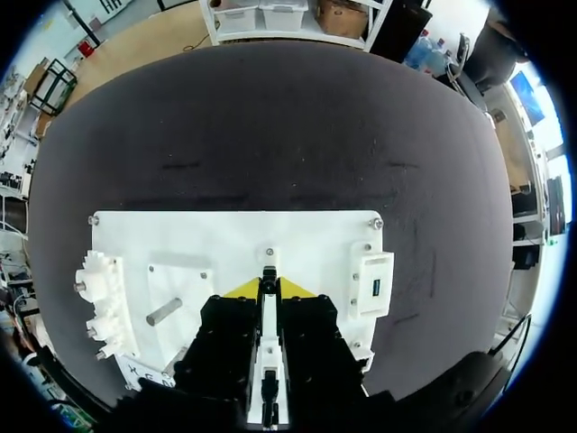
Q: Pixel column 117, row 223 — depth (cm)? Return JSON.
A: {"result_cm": 13.8}
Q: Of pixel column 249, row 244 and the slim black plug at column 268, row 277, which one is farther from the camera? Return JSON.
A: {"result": "pixel column 249, row 244"}
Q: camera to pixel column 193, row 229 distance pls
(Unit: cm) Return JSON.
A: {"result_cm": 13.9}
